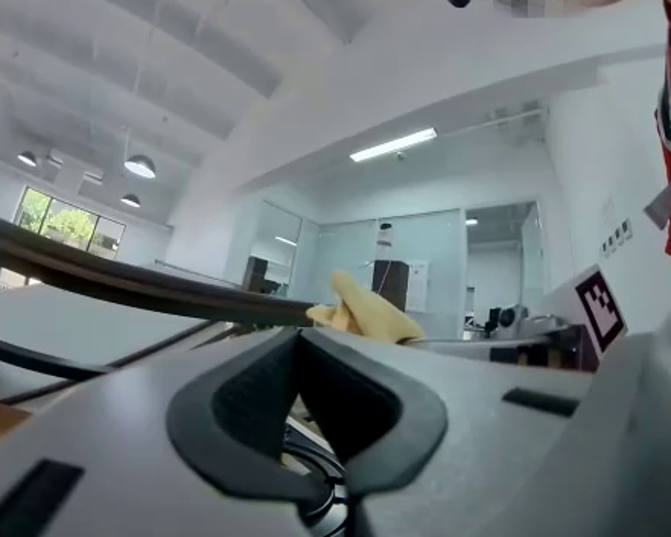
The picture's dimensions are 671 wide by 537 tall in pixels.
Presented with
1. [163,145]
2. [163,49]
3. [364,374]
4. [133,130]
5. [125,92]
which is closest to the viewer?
[364,374]

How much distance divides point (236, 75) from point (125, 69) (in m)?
1.95

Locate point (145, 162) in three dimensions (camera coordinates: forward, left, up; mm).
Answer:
(2538, 2917, 1539)

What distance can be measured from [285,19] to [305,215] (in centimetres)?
312.8

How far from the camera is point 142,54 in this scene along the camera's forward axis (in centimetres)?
158.1

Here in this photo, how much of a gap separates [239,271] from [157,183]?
441.2 cm

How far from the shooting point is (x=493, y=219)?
3.08 metres

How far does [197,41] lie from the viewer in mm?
1650

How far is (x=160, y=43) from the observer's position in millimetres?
1525

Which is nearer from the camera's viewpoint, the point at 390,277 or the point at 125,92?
the point at 390,277

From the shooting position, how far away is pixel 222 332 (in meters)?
2.11

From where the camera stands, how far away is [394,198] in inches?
139.80

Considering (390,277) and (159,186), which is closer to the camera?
(390,277)

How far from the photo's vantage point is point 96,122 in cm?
253.4

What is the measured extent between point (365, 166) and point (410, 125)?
2659 millimetres

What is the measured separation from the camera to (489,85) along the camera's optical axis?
3.071 feet

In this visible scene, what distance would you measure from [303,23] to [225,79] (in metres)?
1.48

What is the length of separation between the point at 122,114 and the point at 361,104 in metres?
4.60

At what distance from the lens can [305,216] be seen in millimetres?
4175

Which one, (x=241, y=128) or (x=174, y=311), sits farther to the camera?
(x=241, y=128)

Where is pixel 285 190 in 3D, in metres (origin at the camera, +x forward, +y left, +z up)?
(3.836, 0.878, 1.368)

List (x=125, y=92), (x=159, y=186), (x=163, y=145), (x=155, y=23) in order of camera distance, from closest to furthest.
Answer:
(x=155, y=23), (x=125, y=92), (x=163, y=145), (x=159, y=186)

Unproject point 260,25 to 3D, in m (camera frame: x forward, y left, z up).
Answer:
(1.629, 0.762, 2.777)
